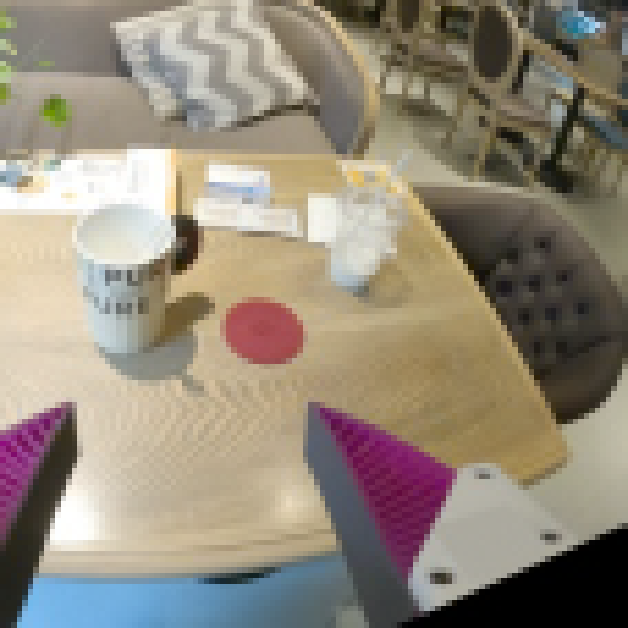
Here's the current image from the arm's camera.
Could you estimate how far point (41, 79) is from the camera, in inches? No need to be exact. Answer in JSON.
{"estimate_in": 48}
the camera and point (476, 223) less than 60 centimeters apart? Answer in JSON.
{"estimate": false}
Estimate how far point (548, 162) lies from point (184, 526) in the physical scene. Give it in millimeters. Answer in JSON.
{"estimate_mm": 3292}
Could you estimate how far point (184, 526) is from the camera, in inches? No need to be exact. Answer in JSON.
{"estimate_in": 14}
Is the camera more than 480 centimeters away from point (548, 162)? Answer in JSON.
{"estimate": false}
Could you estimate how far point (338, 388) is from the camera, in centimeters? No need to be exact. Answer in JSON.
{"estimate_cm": 50}
